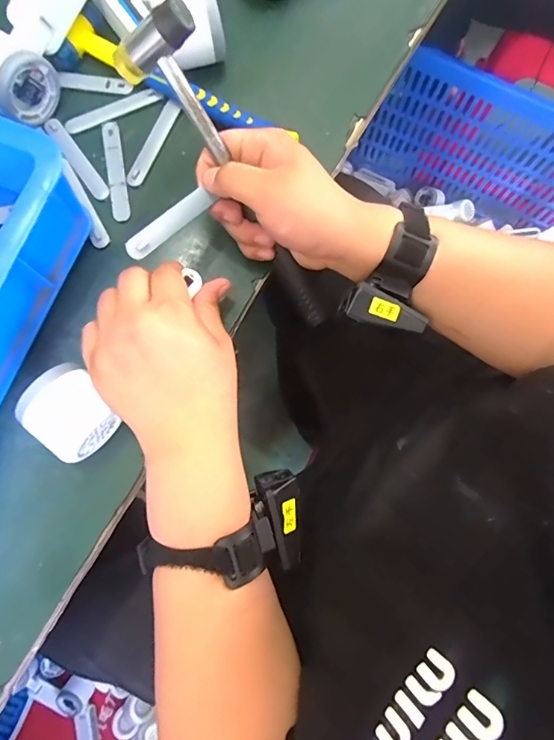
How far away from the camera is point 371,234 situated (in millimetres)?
329

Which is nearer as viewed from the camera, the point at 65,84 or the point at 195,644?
the point at 195,644

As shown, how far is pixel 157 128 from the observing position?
1.296ft

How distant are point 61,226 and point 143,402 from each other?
17.2 centimetres

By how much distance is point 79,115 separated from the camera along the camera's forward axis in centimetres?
40.7

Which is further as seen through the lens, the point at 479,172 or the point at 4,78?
the point at 479,172

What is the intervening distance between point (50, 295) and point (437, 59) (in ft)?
2.791

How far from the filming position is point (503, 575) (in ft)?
0.740

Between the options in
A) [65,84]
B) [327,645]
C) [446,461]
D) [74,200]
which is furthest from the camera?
[65,84]

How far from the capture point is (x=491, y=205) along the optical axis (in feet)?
3.541

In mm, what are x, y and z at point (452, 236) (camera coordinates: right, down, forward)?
(134, -102, 337)

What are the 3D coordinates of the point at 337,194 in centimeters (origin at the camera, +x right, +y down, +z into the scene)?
(4.5, -13.2, 33.2)

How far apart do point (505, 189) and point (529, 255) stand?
2.725 ft

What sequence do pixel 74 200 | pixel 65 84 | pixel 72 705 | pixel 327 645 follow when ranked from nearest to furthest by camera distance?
1. pixel 327 645
2. pixel 74 200
3. pixel 65 84
4. pixel 72 705

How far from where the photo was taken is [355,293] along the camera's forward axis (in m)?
0.335

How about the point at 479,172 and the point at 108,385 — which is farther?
the point at 479,172

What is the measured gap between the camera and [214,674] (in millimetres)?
283

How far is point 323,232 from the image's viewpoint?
12.53 inches

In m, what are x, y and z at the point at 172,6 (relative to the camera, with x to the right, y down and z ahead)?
(-0.064, -0.224, 0.272)

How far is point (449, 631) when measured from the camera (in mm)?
220

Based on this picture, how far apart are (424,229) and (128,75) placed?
23.7cm

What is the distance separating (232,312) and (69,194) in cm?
15.8

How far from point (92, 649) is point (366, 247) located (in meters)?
0.472
